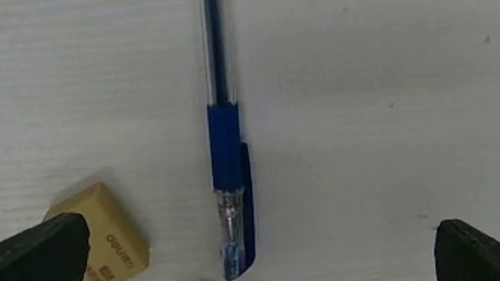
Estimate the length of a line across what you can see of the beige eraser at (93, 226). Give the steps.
Actual size ≈ 3.3 cm
Endpoints: (74, 196), (126, 278)
Size in pixels = √((126 − 74)² + (278 − 196)²) = 97 px
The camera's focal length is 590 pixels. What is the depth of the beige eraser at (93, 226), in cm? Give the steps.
Distance from the camera = focal length × actual size ÷ size in pixels = 590 × 3.3 ÷ 97 = 20.1 cm
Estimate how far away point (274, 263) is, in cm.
21.9
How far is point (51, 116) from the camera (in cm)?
18.7
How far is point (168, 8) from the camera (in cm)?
18.1
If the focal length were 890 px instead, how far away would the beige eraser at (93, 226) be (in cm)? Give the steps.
Distance from the camera = focal length × actual size ÷ size in pixels = 890 × 3.3 ÷ 97 = 30.3 cm
